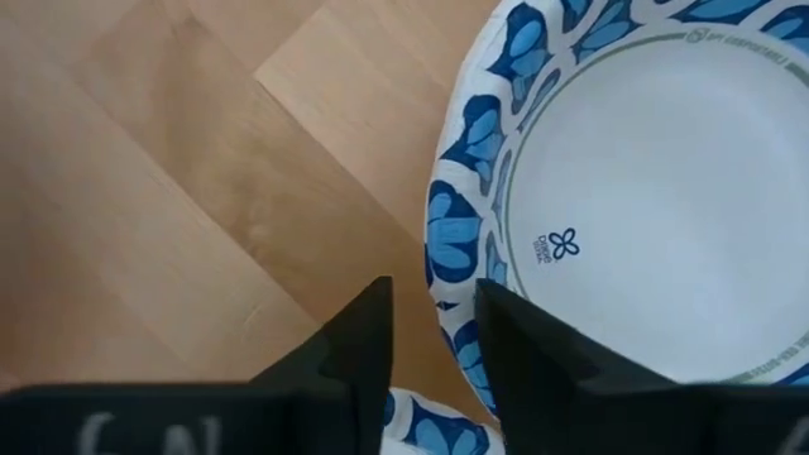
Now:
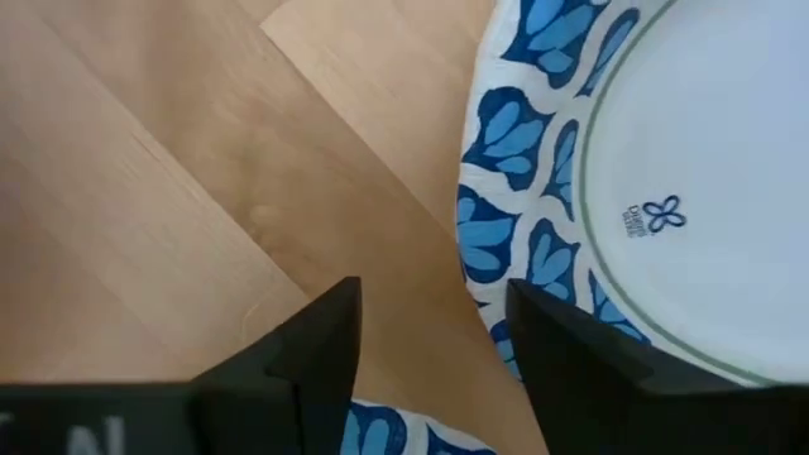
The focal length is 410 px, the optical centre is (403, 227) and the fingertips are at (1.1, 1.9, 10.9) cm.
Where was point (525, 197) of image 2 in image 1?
[485, 204]
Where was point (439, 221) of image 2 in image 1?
[406, 229]
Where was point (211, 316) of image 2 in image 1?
[213, 323]
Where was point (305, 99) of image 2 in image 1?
[292, 133]
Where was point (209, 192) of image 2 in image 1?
[209, 214]
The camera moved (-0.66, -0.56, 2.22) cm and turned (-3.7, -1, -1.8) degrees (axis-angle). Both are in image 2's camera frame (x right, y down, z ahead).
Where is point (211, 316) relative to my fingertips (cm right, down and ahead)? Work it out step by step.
In image 1: (213, 323)
Lens distortion: small
Without the rotation = (213, 323) rotated by (3.7, 1, 1.8) degrees = (221, 289)
Shift in y = 289 - 316 = -27 px
Pixels from centre = 289 - 227 = 62 px
Depth = (focal length * move down - pixels from centre * move ahead) / shift = (410 * (-0.56) - 62 * 2.22) / (-27) = (-229.6 - 137.64) / (-27) = -367.24 / (-27) = 13.6 cm
Right of the camera = (x - centre x) * depth / focal length = (211 - 403) * 13.6 / 410 = -6.4 cm
Down from the camera = (y - centre y) * depth / focal length = (316 - 227) * 13.6 / 410 = 3.0 cm
From the fingertips = (right, down, depth) - fingertips = (-6.4, 3.0, 13.6) - (1.1, 1.9, 10.9) = (-7.5, 1.1, 2.7) cm
Is that point where the fingertips would close? no
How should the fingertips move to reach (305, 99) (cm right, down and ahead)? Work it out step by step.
In image 1: (292, 133)
Lens distortion: small
Without the rotation = (292, 133) rotated by (3.7, 1, 1.8) degrees = (301, 102)
Shift in x = 301 - 305 = -4 px, too small to triangulate
Depth by eye: about 13.2 cm
Right of the camera = (x - centre x) * depth / focal length = (305 - 403) * 13.2 / 410 = -3.2 cm
Down from the camera = (y - centre y) * depth / focal length = (99 - 227) * 13.2 / 410 = -4.1 cm
From the fingertips = (right, down, depth) - fingertips = (-3.2, -4.1, 13.2) - (1.1, 1.9, 10.9) = (-4.3, -6.0, 2.3) cm
Is that point where the fingertips would close? no
